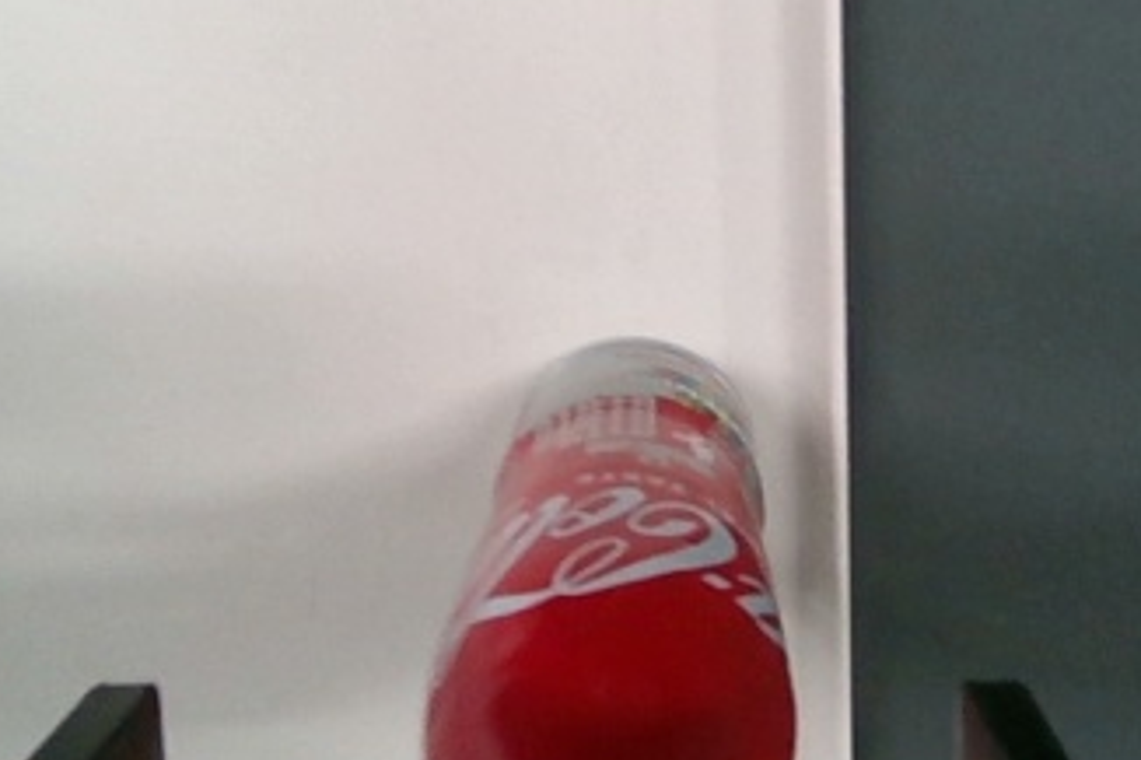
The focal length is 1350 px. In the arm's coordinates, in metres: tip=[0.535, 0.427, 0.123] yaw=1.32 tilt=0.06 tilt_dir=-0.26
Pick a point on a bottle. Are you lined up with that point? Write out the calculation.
Bottle: pixel (610, 698)
Spot straight below the gripper: (548, 710)
Offset right in the image ≈ 0.007 m
Offset up in the image ≈ 0.001 m
Image right, in the arm's axes = (cos(yaw), sin(yaw)) = (cos(1.32), sin(1.32)) = (0.248, 0.969)
Image up, in the arm's axes = (-sin(yaw), cos(yaw)) = (-0.969, 0.248)
Move = offset right · image right + offset up · image up = 0.007 · (0.248, 0.969) + 0.001 · (-0.969, 0.248) = (0.001, 0.007) m
Goal = tip + move = (0.535, 0.427) + (0.001, 0.007) = (0.536, 0.434) m
Length of the move = √(0.001² + 0.007²) = 0.007 m
Lined up (within 0.02 m)? 0.007 < 0.02, so yes
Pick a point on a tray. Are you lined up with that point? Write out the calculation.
Tray: pixel (50, 243)
Spot straight below the gripper: (548, 710)
Offset right in the image ≈ -0.115 m
Offset up in the image ≈ 0.030 m
Image right, in the arm's axes = (cos(yaw), sin(yaw)) = (cos(1.32), sin(1.32)) = (0.248, 0.969)
Image up, in the arm's axes = (-sin(yaw), cos(yaw)) = (-0.969, 0.248)
Move = offset right · image right + offset up · image up = -0.115 · (0.248, 0.969) + 0.030 · (-0.969, 0.248) = (-0.058, -0.104) m
Goal = tip + move = (0.535, 0.427) + (-0.058, -0.104) = (0.477, 0.323) m
Length of the move = √((-0.058)² + (-0.104)²) = 0.119 m
Lined up (within 0.02 m)? 0.119 ≥ 0.02, so no
